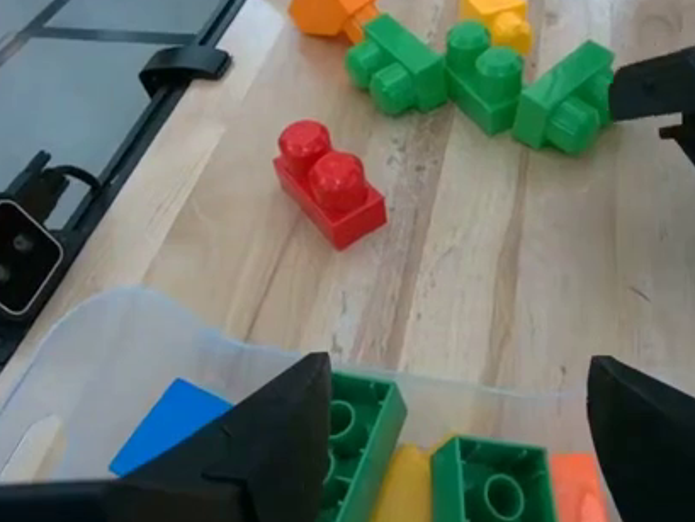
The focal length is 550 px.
Q1. Suppose the image is mirrored so that its top and bottom trade places. Is the yellow brick located at (490, 0) then on the left or right side?
A1. right

Q2. To look directly at the yellow brick located at (490, 0), should a person facing the camera head-on turn right or left?
A2. left

